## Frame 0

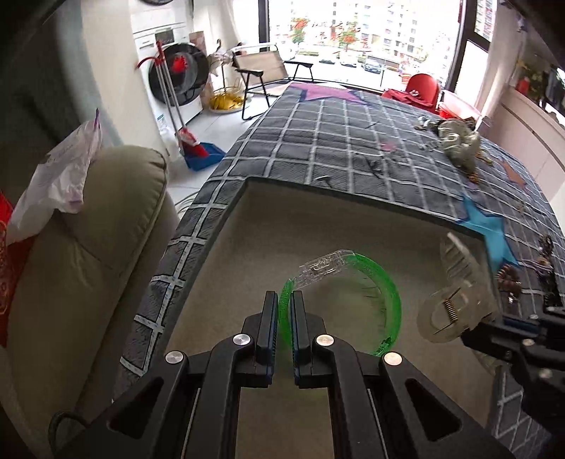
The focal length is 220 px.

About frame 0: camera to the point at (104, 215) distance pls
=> 275 mm.
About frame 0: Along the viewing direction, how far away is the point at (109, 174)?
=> 291 mm.
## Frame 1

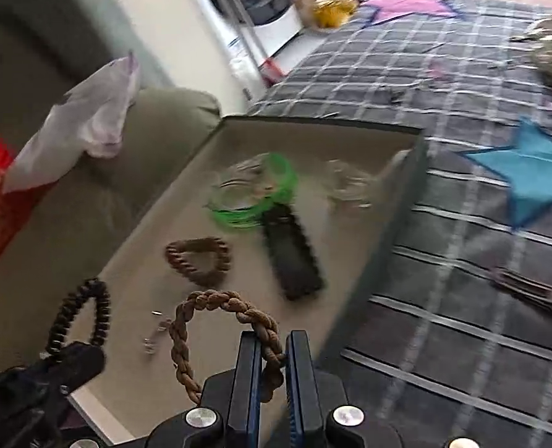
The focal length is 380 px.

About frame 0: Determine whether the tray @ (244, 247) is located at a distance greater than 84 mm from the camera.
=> Yes.
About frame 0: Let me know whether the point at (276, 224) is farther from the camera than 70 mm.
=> Yes.
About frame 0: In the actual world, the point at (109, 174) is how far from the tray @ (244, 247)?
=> 352 mm.
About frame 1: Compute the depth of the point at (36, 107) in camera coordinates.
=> 914 mm.
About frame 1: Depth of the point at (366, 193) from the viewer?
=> 249 mm.
